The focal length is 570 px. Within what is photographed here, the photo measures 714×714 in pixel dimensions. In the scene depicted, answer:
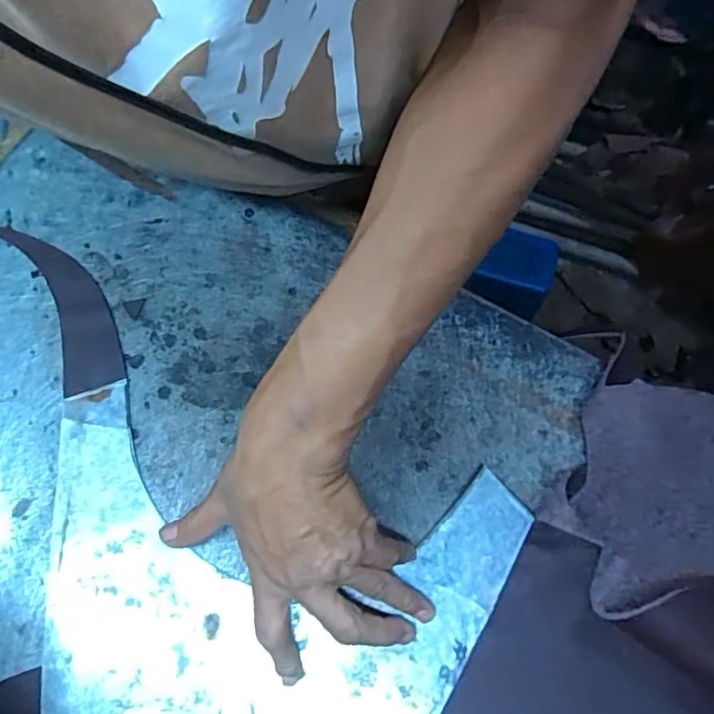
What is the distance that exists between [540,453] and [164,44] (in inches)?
12.97

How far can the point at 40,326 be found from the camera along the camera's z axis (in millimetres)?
407

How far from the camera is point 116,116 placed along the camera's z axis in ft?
0.868

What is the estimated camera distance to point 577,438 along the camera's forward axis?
1.334 ft

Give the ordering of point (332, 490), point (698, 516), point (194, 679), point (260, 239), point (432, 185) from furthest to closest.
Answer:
point (260, 239) → point (698, 516) → point (194, 679) → point (332, 490) → point (432, 185)

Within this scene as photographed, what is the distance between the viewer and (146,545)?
35.4cm

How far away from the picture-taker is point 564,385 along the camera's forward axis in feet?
1.387

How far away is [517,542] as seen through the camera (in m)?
0.378

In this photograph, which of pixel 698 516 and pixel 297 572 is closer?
pixel 297 572

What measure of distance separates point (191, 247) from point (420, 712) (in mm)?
358

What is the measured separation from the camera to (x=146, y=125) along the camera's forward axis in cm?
27.7

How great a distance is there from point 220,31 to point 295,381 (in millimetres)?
147

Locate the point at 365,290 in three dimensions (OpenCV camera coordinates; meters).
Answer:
(0.002, -0.030, 0.269)

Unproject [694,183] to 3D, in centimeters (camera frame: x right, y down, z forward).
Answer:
(79.1, -40.8, 149.2)

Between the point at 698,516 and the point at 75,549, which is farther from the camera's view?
the point at 698,516

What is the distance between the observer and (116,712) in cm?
31.4

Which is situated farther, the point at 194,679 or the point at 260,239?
the point at 260,239

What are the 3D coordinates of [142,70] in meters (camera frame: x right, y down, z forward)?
(-0.084, -0.109, 0.216)

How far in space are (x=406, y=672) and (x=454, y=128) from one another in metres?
0.301

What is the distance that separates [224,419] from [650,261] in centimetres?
143.3

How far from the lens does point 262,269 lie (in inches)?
17.32

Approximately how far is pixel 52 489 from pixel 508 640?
1.041 feet

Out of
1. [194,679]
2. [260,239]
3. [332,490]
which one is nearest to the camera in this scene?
[332,490]
